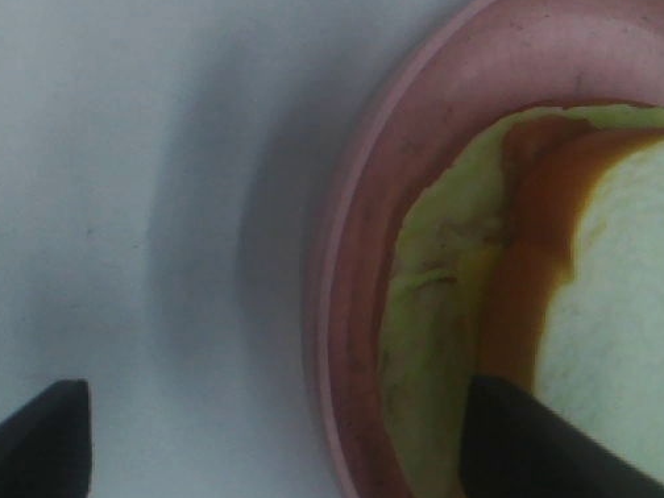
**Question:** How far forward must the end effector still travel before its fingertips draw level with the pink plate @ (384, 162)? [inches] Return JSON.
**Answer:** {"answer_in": 3.1}

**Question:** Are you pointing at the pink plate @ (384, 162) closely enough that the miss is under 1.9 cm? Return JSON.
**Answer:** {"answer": false}

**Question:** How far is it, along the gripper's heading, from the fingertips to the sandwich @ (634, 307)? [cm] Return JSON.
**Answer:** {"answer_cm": 5.4}

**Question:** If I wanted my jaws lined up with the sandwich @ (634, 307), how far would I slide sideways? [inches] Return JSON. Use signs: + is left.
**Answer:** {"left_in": -3.7}

